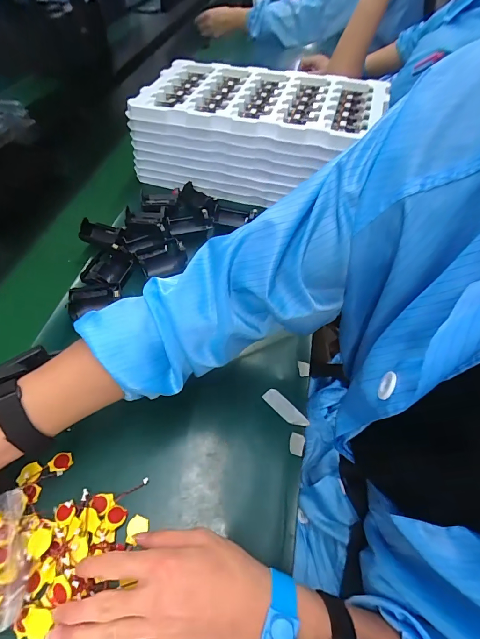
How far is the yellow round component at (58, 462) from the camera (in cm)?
37.3
